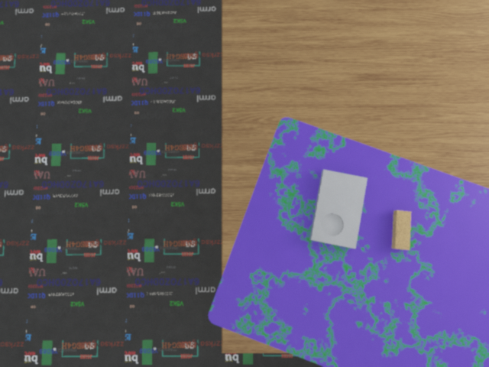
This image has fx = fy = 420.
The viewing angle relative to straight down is 7°.
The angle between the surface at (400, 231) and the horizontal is 0°.
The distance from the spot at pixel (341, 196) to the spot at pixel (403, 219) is 11.0 cm.
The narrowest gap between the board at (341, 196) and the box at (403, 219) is 5.7 cm.
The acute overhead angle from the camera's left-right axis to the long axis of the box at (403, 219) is 85°.
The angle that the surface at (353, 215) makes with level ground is 0°.
